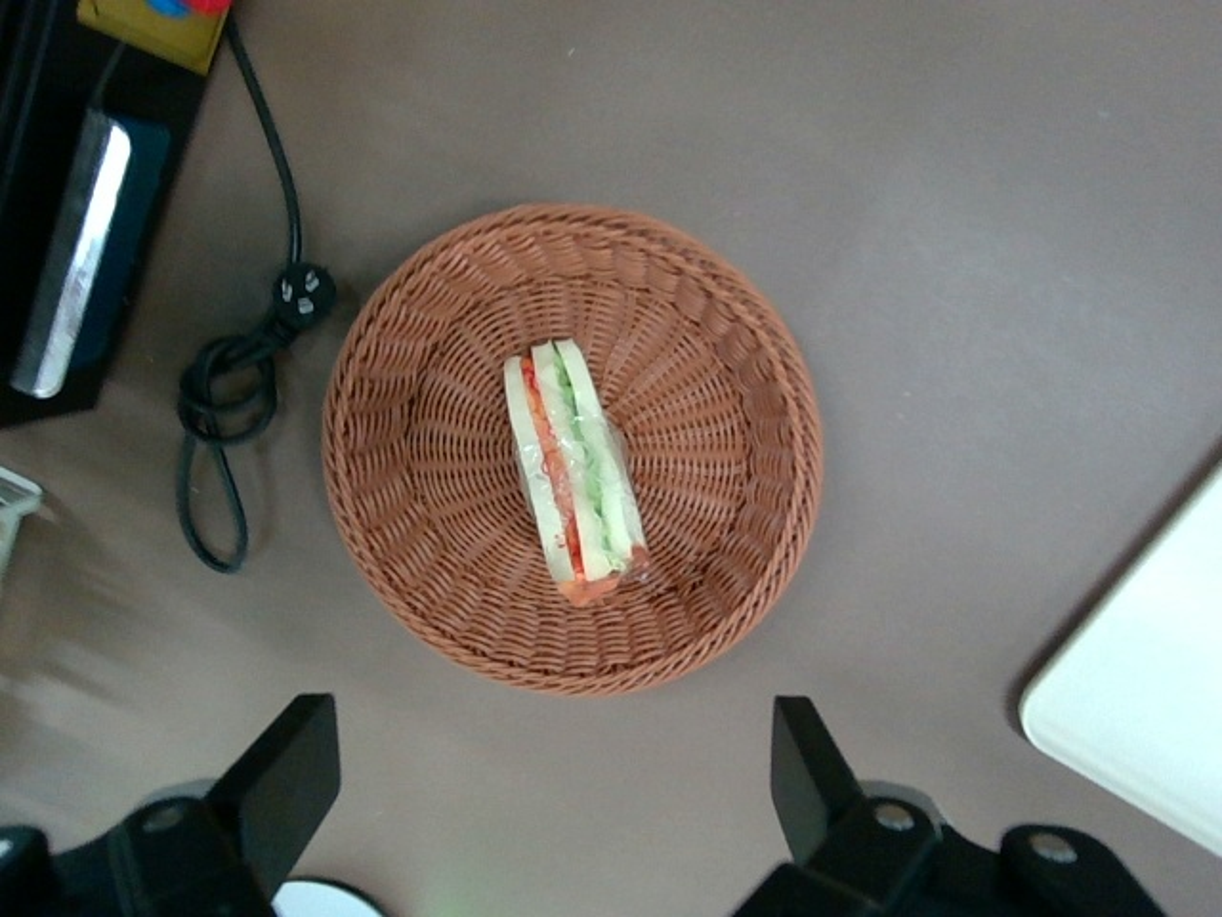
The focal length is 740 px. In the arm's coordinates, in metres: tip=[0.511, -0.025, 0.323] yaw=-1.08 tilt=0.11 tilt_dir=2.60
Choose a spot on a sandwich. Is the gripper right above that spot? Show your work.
Sandwich: pixel (568, 478)
Spot straight below the gripper: (639, 445)
Offset right in the image ~ -0.033 m
Offset up in the image ~ -0.004 m
Image right, in the arm's axes = (cos(yaw), sin(yaw)) = (cos(-1.08), sin(-1.08)) = (0.471, -0.882)
Image up, in the arm's axes = (-sin(yaw), cos(yaw)) = (0.882, 0.471)
Move = offset right * image right + offset up * image up = -0.033 * (0.471, -0.882) + (-0.004) * (0.882, 0.471) = (-0.019, 0.027) m
New position = tip + move = (0.511, -0.025) + (-0.019, 0.027) = (0.492, 0.002) m
Distance to move = sqrt((-0.019)**2 + 0.027**2) = 0.033 m
Lined up (within 0.02 m)? 0.033 >= 0.02, so no
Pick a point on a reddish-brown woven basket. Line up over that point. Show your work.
Reddish-brown woven basket: pixel (762, 363)
Spot straight below the gripper: (639, 445)
Offset right in the image ~ 0.071 m
Offset up in the image ~ 0.052 m
Image right, in the arm's axes = (cos(yaw), sin(yaw)) = (cos(-1.08), sin(-1.08)) = (0.471, -0.882)
Image up, in the arm's axes = (-sin(yaw), cos(yaw)) = (0.882, 0.471)
Move = offset right * image right + offset up * image up = 0.071 * (0.471, -0.882) + 0.052 * (0.882, 0.471) = (0.079, -0.038) m
New position = tip + move = (0.511, -0.025) + (0.079, -0.038) = (0.590, -0.063) m
Distance to move = sqrt(0.079**2 + (-0.038)**2) = 0.088 m
Already lined up (within 0.02 m)? 0.088 >= 0.02, so no
